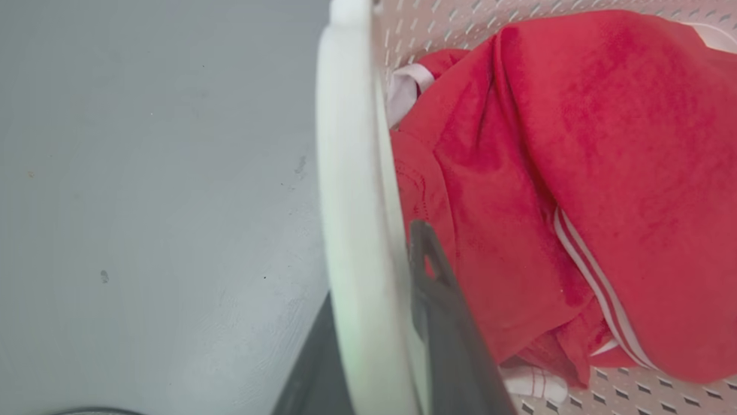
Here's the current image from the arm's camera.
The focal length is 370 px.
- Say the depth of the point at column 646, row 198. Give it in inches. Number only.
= 7
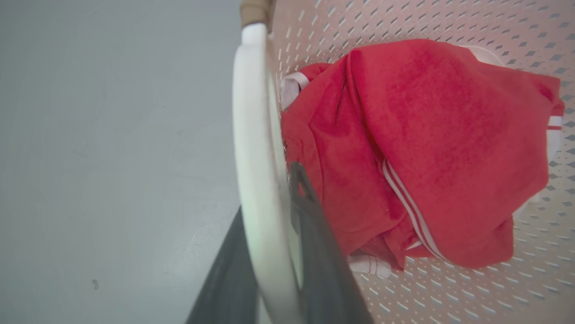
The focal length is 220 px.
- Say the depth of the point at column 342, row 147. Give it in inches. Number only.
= 8
